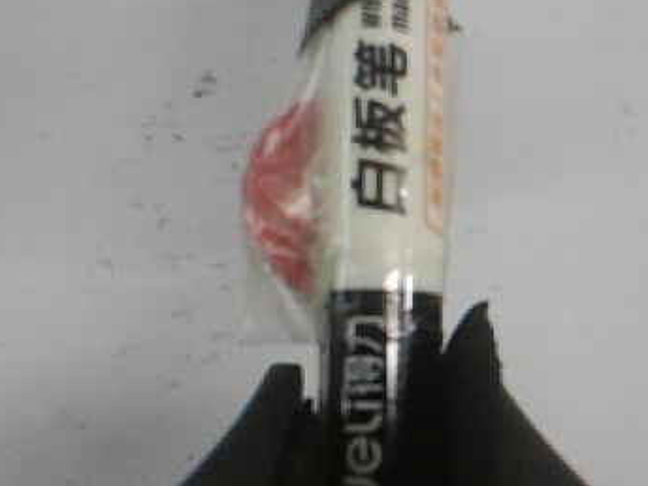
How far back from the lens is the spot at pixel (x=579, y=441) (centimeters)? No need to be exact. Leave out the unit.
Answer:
27
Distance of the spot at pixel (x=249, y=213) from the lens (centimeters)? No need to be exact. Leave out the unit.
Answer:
12
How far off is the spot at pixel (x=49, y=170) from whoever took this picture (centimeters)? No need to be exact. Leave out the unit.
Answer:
24
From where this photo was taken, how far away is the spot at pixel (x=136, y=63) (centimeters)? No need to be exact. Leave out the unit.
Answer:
22
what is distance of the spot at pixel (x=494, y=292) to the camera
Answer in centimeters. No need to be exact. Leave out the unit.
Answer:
25
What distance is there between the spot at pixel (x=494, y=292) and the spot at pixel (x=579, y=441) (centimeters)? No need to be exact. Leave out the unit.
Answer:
6
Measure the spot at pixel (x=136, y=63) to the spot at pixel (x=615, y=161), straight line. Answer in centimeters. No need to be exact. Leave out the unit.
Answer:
12
